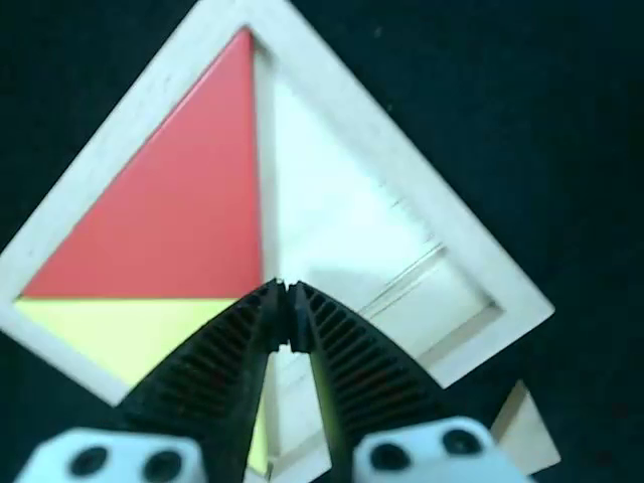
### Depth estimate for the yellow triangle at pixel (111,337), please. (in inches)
The depth is 5.6 in.

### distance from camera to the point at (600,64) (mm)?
Around 114 mm.

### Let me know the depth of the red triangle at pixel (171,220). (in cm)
Looks like 12.5 cm.

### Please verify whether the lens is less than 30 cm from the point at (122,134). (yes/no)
yes

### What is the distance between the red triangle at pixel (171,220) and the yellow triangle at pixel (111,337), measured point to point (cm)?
It comes to 4.5 cm.

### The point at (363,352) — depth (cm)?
9.9 cm, roughly.

